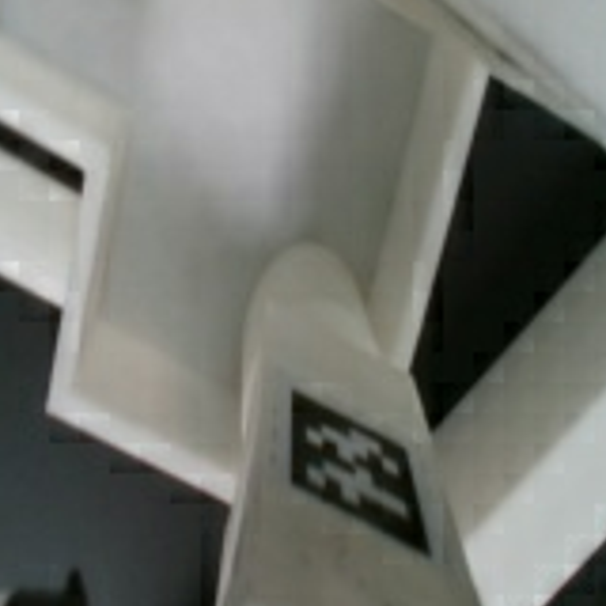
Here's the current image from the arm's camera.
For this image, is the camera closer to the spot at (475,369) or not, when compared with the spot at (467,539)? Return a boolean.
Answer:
False
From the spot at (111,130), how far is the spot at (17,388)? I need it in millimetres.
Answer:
Roughly 52 millimetres.
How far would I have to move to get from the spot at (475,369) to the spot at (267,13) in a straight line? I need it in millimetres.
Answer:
Roughly 76 millimetres.
